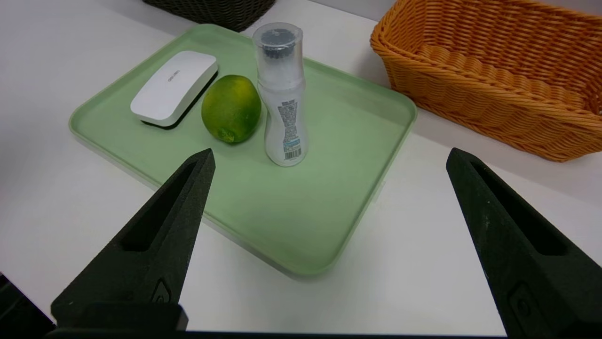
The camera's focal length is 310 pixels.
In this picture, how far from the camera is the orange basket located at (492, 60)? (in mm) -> Around 429 millimeters.
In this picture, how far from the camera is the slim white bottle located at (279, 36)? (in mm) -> Around 232 millimeters.
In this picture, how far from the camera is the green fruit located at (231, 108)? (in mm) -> Around 323 millimeters.
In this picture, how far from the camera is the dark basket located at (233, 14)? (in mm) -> Around 469 millimeters.
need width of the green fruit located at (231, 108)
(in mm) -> I'd estimate 64 millimeters.
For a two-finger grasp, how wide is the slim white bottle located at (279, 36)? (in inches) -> roughly 1.5 inches
